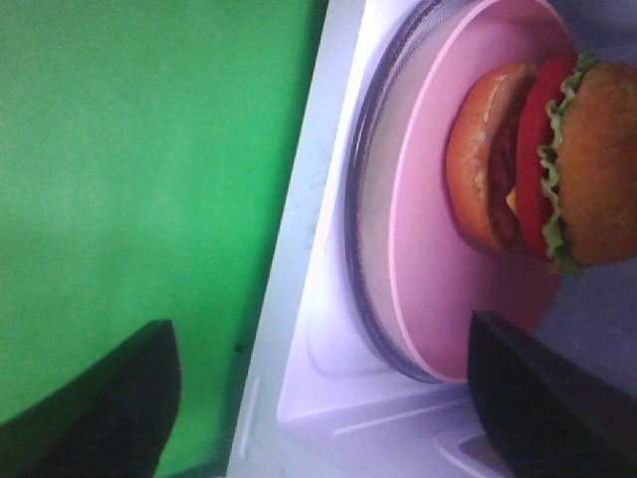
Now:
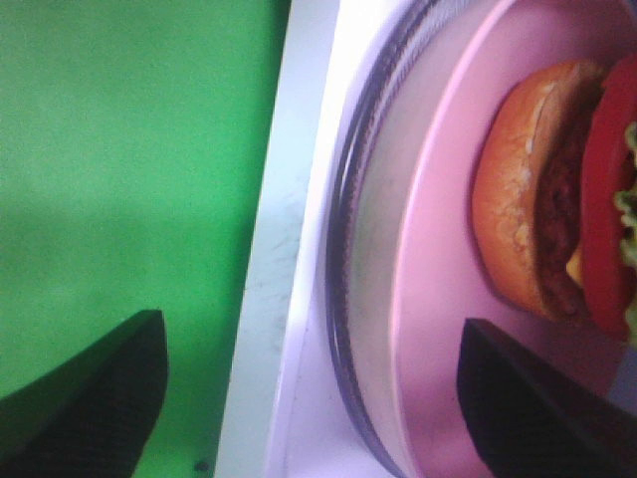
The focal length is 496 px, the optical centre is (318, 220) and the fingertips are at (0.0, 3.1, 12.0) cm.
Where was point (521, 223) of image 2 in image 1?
[478, 171]
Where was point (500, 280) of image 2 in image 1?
[463, 216]
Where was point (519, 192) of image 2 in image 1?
[477, 148]
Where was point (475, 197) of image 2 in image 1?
[448, 153]
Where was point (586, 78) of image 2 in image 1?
[529, 73]
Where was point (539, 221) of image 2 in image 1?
[491, 169]
